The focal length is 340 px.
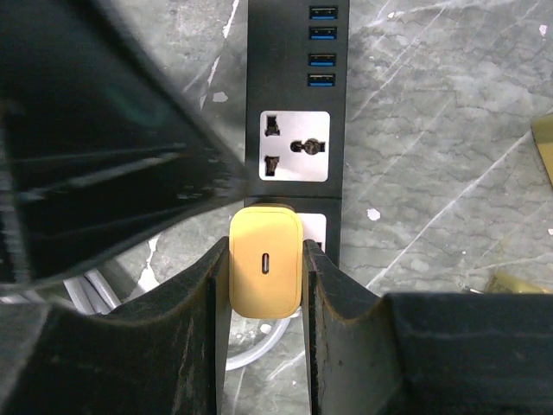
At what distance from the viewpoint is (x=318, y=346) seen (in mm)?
92

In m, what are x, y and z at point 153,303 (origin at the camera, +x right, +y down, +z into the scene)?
(-0.030, 0.023, 0.079)

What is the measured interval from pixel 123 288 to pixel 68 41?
17.5 centimetres

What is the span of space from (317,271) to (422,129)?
0.12 m

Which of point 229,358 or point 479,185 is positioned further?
point 229,358

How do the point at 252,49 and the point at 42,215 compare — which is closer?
the point at 42,215

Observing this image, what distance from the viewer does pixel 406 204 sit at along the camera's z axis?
0.19m

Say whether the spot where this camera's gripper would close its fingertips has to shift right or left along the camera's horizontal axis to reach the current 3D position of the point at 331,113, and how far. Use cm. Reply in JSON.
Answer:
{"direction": "right", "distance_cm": 2.6}

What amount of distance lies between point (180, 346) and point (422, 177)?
0.16 m

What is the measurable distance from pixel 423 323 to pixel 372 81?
0.587 feet

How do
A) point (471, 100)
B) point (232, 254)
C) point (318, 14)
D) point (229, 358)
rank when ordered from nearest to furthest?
point (232, 254)
point (318, 14)
point (471, 100)
point (229, 358)

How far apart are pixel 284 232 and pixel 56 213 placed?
7.2 centimetres

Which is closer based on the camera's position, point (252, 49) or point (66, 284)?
point (252, 49)

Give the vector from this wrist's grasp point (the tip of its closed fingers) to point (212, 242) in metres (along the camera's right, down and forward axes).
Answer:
(-0.039, 0.006, 0.057)

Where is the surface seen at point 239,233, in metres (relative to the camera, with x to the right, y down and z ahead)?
(-0.016, 0.011, 0.127)

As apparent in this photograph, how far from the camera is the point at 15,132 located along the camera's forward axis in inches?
2.86

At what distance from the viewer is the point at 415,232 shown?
0.635ft

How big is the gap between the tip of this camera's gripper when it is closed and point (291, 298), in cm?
2.9

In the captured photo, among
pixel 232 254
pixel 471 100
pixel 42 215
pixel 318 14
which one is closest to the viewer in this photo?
pixel 42 215

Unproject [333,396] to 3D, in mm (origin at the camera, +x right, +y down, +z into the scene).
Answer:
(11, 40, 71)

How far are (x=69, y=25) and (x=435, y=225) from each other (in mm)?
186

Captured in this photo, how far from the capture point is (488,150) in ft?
0.61

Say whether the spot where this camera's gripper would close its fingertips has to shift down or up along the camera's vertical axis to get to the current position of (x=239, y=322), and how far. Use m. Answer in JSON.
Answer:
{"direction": "down", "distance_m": 0.056}

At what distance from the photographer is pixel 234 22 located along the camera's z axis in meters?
0.19

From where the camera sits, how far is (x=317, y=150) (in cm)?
16.5

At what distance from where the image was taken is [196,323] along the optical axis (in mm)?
86

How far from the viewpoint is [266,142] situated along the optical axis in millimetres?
166
